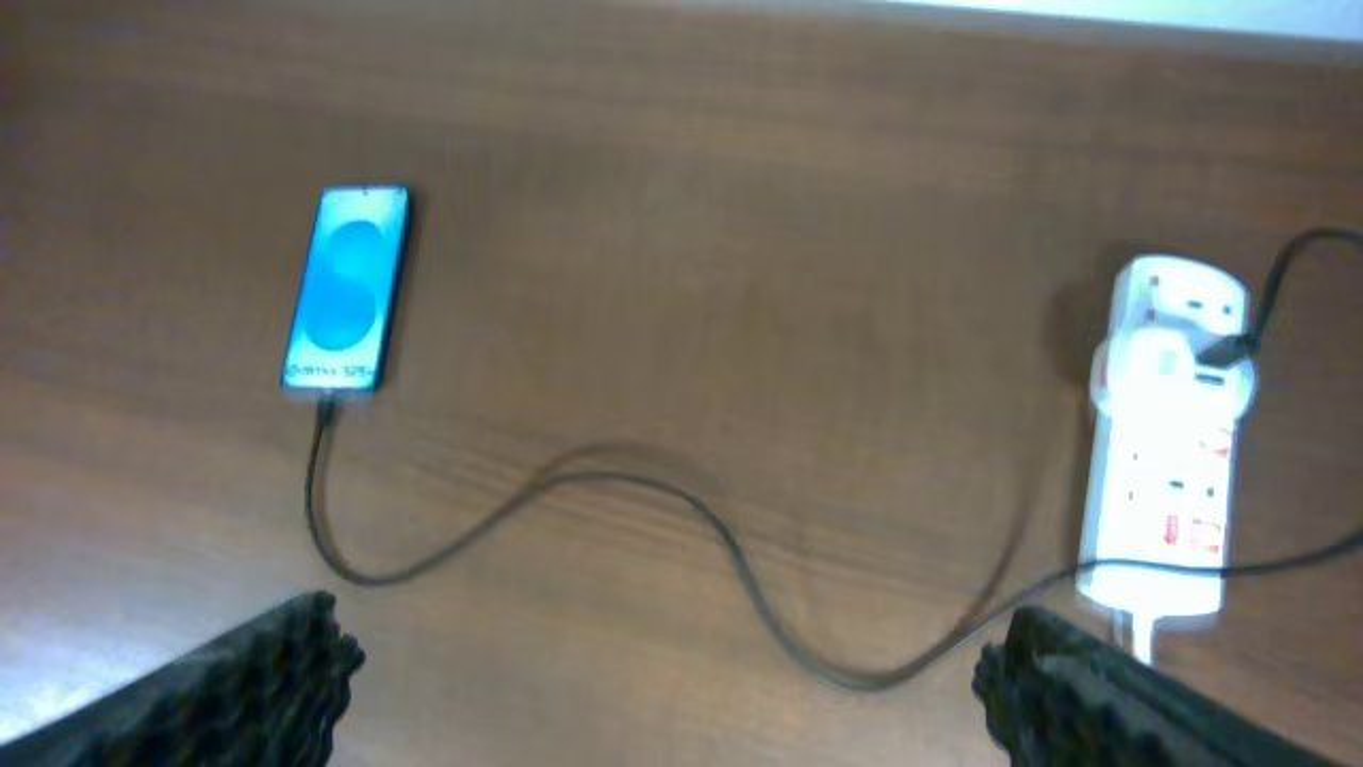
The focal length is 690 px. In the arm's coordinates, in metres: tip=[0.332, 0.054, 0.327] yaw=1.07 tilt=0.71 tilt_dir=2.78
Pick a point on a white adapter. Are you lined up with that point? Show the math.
White adapter: pixel (1172, 403)
Spot straight below the gripper: (748, 591)
Gap right in the picture ~ 0.227 m
Gap up in the picture ~ 0.097 m
Picture right, in the arm's axes = (cos(yaw), sin(yaw)) = (cos(1.07), sin(1.07)) = (0.480, 0.877)
Picture up, in the arm's axes = (-sin(yaw), cos(yaw)) = (-0.877, 0.480)
Move = gap right * picture right + gap up * picture up = 0.227 * (0.480, 0.877) + 0.097 * (-0.877, 0.480) = (0.024, 0.246) m
Target = tip + move = (0.332, 0.054) + (0.024, 0.246) = (0.356, 0.300) m
Distance to move = sqrt(0.024**2 + 0.246**2) = 0.247 m
Lined up (within 0.02 m)? 0.247 >= 0.02, so no
